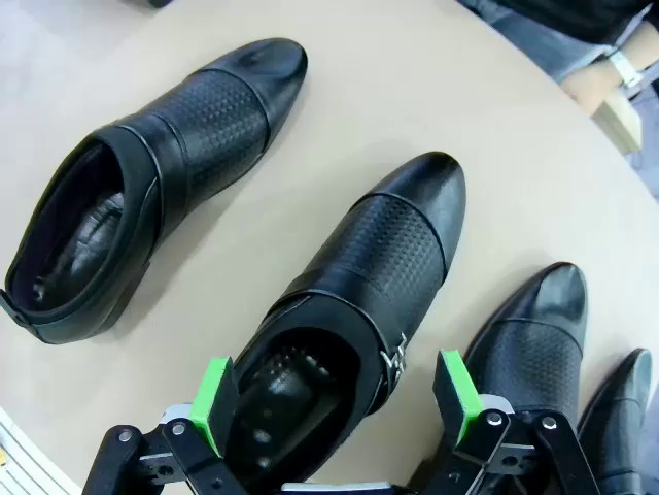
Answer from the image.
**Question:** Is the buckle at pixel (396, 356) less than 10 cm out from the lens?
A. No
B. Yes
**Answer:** A. No

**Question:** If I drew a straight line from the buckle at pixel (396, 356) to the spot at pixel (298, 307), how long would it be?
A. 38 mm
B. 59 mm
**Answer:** B. 59 mm

